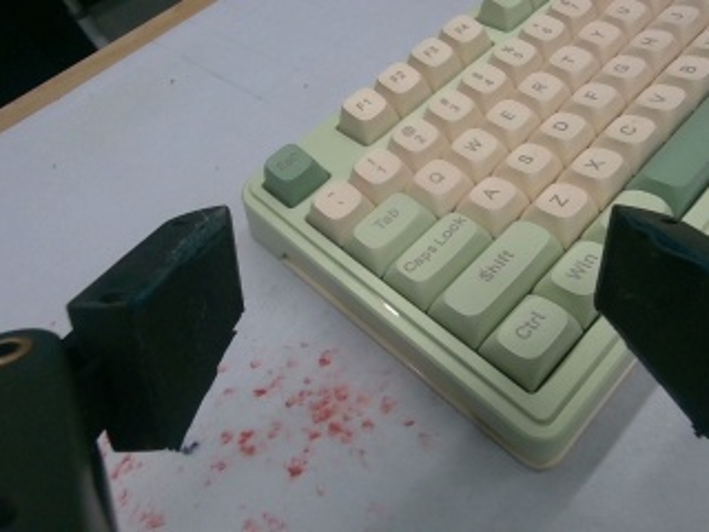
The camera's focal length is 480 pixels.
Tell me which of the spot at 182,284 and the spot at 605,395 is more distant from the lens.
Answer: The spot at 605,395, by depth.
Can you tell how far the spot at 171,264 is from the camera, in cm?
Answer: Approximately 8.2 centimetres.
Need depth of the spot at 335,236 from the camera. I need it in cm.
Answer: Depth: 15.9 centimetres.
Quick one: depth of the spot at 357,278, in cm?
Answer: I'd estimate 15.1 centimetres.
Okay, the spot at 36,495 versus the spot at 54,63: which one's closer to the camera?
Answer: The spot at 36,495 is closer to the camera.
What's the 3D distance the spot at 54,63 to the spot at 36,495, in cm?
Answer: About 175.0 centimetres, straight-line.
